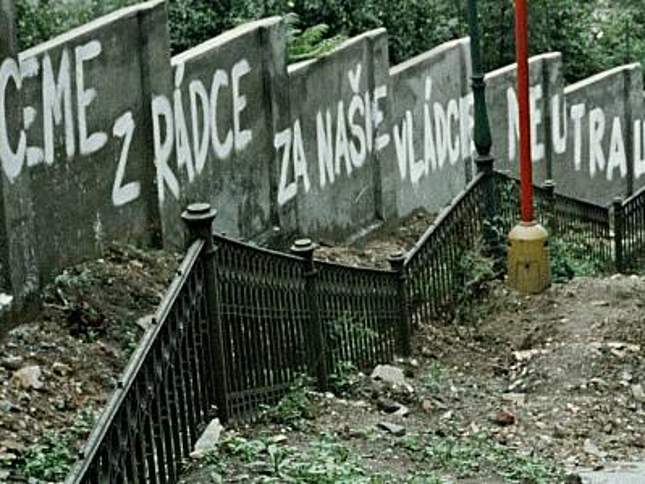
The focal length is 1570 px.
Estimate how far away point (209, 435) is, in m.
7.262
